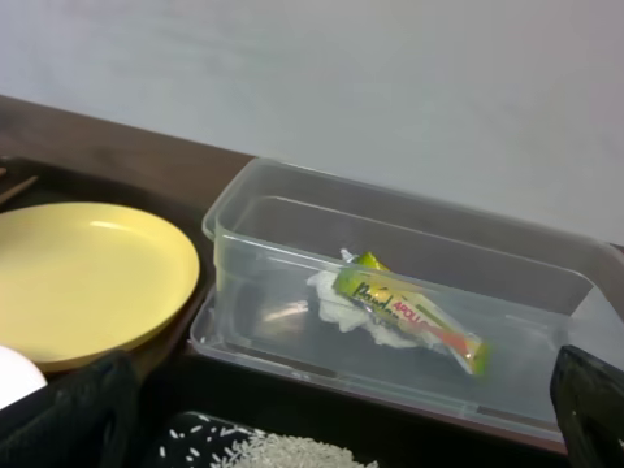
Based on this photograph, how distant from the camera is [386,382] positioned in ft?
1.002

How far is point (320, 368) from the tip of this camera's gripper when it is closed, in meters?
0.221

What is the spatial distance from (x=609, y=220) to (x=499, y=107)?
9.36 inches

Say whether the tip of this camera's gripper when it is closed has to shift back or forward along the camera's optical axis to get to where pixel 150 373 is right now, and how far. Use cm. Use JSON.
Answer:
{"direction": "forward", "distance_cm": 15.1}

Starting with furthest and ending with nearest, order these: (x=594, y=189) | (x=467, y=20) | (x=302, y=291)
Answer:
(x=594, y=189), (x=467, y=20), (x=302, y=291)

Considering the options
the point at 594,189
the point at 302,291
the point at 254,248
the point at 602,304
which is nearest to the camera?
the point at 254,248

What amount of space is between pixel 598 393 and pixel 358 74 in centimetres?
52.8

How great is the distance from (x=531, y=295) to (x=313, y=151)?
0.351 metres

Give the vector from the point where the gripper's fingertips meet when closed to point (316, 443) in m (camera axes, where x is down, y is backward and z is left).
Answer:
(0.094, -0.163, 0.002)

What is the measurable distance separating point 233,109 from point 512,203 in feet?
1.378

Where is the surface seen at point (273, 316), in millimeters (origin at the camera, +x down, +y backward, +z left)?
(62, -321, 28)

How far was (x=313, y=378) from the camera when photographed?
299 millimetres

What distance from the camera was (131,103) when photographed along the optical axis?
2.037 feet

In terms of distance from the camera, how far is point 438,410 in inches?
11.53

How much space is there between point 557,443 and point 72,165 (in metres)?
0.550

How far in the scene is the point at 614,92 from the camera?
49.8 cm

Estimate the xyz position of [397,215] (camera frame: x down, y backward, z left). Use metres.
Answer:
(-0.016, -0.364, -0.074)

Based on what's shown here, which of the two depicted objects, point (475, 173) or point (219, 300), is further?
point (475, 173)

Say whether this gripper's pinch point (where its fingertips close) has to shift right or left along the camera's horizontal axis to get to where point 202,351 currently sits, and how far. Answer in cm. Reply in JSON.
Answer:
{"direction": "left", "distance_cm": 8.2}

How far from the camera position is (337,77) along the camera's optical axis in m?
0.551

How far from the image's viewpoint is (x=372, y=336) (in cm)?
32.1

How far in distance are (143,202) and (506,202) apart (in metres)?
0.479

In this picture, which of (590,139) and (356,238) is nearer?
(356,238)

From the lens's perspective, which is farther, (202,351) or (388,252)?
(388,252)

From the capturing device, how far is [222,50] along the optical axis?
0.561 m

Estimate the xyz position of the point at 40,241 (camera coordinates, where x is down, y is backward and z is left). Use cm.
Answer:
(0.6, -36.8, 22.9)

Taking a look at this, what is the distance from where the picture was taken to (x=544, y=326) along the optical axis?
12.60 inches
